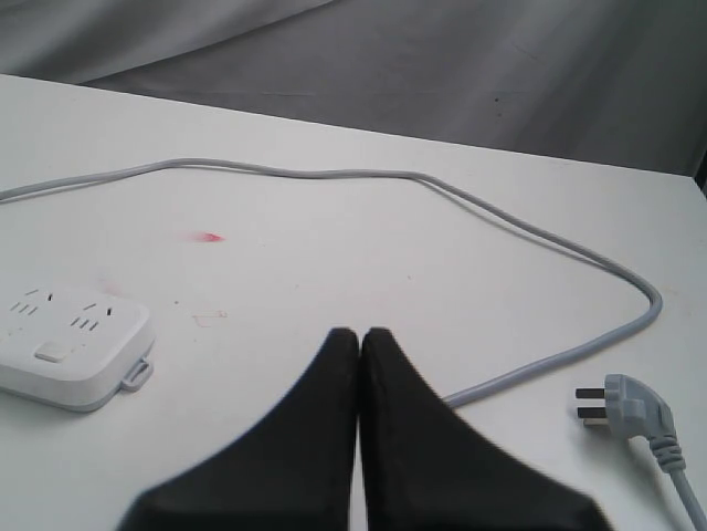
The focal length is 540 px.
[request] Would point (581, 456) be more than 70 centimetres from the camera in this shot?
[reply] Nope.
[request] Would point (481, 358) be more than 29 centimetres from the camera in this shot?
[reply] Yep.
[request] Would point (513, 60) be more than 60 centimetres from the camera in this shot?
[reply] Yep.
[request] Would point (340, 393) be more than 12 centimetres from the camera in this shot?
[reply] Nope.
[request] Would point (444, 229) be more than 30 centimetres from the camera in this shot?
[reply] Yep.
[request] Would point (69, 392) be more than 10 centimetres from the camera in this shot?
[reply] Yep.
